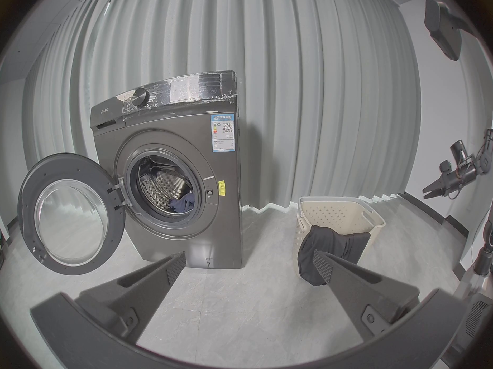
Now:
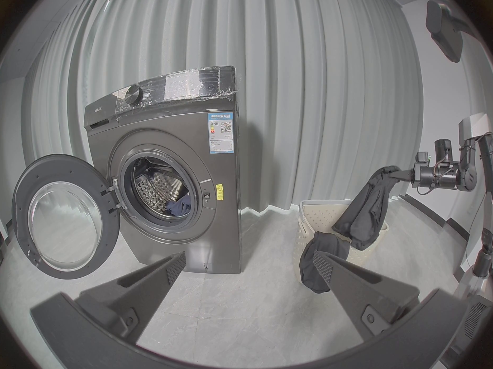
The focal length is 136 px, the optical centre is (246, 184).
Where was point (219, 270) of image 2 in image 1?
[221, 265]
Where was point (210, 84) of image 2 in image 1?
[213, 87]
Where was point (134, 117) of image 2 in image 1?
[141, 118]
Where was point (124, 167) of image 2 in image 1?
[130, 166]
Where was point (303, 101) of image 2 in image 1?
[301, 102]
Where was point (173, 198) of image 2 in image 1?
[176, 196]
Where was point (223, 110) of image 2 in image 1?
[225, 112]
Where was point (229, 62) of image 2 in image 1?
[229, 65]
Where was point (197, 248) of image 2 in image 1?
[198, 246]
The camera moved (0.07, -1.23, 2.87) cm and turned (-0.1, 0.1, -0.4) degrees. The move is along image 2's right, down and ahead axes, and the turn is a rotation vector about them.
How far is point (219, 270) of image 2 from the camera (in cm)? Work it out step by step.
In image 1: (221, 265)
Lens distortion: too large to triangulate
Estimated depth ≈ 59.4 cm
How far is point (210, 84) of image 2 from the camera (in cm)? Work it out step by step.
In image 1: (213, 87)
Lens distortion: too large to triangulate
Estimated depth ≈ 29.3 cm
